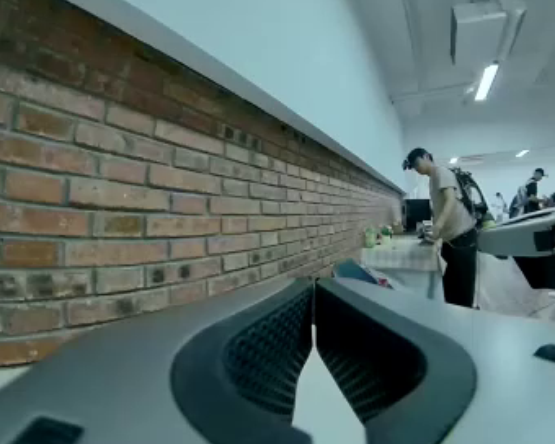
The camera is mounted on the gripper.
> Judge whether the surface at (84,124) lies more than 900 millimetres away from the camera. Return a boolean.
false
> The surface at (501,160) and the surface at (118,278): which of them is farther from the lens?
the surface at (501,160)
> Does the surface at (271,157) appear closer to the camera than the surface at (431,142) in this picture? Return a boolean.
true
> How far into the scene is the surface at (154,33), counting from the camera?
approximately 409 millimetres
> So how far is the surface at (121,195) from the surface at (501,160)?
approximately 5954 millimetres
